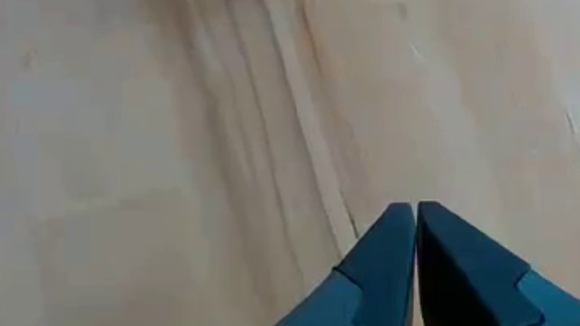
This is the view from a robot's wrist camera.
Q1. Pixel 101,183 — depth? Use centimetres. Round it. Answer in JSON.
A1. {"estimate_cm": 18}

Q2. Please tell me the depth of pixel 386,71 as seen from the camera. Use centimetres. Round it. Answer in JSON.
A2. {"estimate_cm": 19}

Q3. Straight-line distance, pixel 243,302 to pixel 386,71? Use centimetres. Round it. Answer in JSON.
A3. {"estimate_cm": 9}

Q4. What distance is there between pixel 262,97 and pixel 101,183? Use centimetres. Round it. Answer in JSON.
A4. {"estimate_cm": 6}

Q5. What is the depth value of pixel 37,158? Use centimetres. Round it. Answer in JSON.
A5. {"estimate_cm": 18}

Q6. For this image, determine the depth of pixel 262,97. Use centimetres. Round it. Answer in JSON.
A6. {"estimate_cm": 18}

